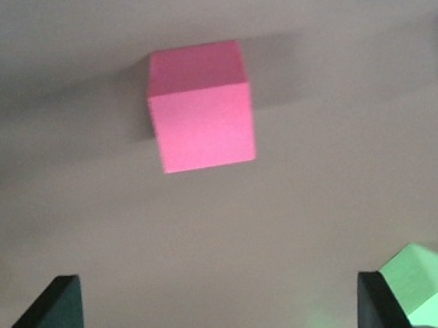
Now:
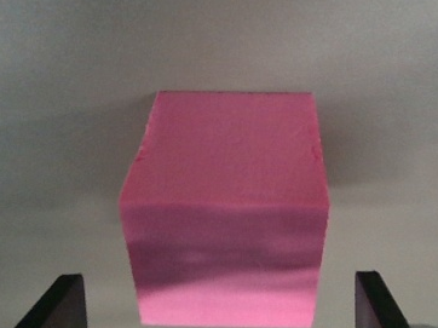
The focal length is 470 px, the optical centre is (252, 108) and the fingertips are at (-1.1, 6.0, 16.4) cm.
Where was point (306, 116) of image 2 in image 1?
[234, 50]
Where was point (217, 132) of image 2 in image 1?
[189, 63]
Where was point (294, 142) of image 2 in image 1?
[229, 61]
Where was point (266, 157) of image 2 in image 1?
[216, 69]
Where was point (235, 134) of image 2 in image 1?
[199, 63]
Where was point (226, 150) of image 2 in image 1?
[196, 69]
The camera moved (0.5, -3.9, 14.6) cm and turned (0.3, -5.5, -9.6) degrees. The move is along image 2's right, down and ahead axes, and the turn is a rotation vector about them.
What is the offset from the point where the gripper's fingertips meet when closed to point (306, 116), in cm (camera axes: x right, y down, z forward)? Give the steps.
In image 1: (234, 50)
Lens distortion: small
With the camera's turn undone = (234, 50) rotated by (-0.3, 5.5, 9.6) degrees = (289, 54)
Disparity in y = 54 - 116 = -62 px
Pixels from centre = 54 - 108 = -54 px
Depth = (focal length * move down - pixels from centre * move ahead) / disparity = (470 * (-3.9) - (-54) * 14.6) / (-62) = (-1833 - (-788.4)) / (-62) = -1044.6 / (-62) = 16.8 cm
Right of the camera = (x - centre x) * depth / focal length = (306 - 252) * 16.8 / 470 = 1.9 cm
Down from the camera = (y - centre y) * depth / focal length = (116 - 108) * 16.8 / 470 = 0.3 cm
From the fingertips = (right, down, depth) - fingertips = (1.9, 0.3, 16.8) - (-1.1, 6.0, 16.4) = (3.0, -5.7, 0.4) cm
Between the fingers? no
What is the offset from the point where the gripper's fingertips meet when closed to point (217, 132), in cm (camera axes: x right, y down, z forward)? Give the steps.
In image 1: (189, 63)
Lens distortion: small
With the camera's turn undone = (189, 63) rotated by (-0.3, 5.5, 9.6) degrees = (242, 60)
Disparity in y = 60 - 132 = -72 px
Pixels from centre = 60 - 108 = -48 px
Depth = (focal length * move down - pixels from centre * move ahead) / disparity = (470 * (-3.9) - (-48) * 14.6) / (-72) = (-1833 - (-700.8)) / (-72) = -1132.2 / (-72) = 15.7 cm
Right of the camera = (x - centre x) * depth / focal length = (217 - 252) * 15.7 / 470 = -1.2 cm
Down from the camera = (y - centre y) * depth / focal length = (132 - 108) * 15.7 / 470 = 0.8 cm
From the fingertips = (right, down, depth) - fingertips = (-1.2, 0.8, 15.7) - (-1.1, 6.0, 16.4) = (-0.1, -5.2, -0.7) cm
Between the fingers? no
